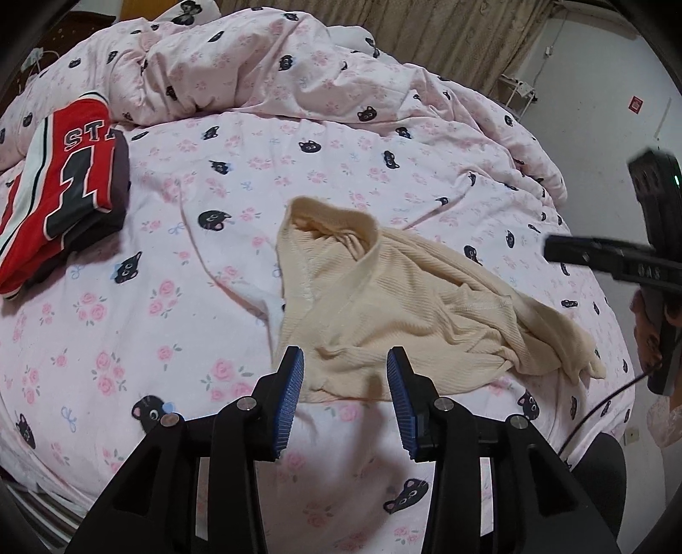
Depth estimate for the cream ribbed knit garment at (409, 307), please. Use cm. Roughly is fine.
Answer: 18 cm
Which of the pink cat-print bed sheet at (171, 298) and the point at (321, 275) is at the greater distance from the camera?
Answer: the point at (321, 275)
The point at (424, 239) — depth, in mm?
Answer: 233 mm
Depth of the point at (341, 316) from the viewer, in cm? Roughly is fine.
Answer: 16 cm
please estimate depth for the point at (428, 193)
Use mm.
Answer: 351 mm
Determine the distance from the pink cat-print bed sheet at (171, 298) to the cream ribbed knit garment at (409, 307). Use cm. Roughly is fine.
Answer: 17 cm
